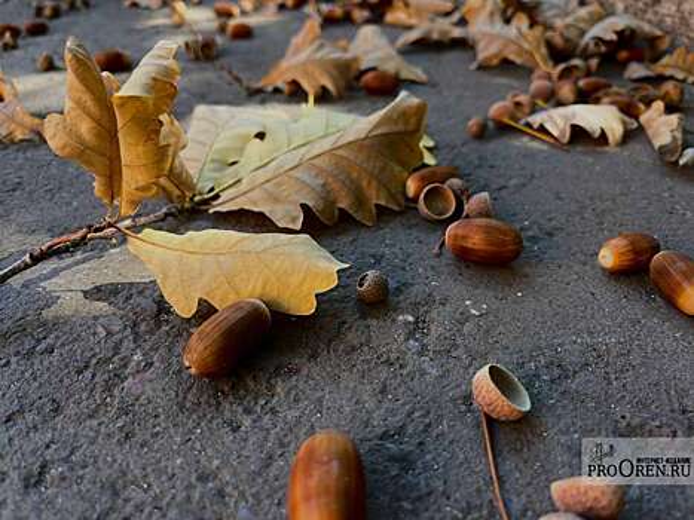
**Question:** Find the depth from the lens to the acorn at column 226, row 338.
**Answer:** about 31.1 cm

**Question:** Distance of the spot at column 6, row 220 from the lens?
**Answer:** about 39.4 cm

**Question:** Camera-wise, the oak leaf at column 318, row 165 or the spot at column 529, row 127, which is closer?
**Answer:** the oak leaf at column 318, row 165

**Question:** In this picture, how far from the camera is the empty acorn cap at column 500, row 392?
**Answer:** about 29.4 cm

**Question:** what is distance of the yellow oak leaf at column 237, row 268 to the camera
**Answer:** about 32.5 cm

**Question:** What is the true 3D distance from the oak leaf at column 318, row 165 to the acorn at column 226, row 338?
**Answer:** about 8.9 cm

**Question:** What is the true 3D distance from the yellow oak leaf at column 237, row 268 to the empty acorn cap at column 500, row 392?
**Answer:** about 8.7 cm

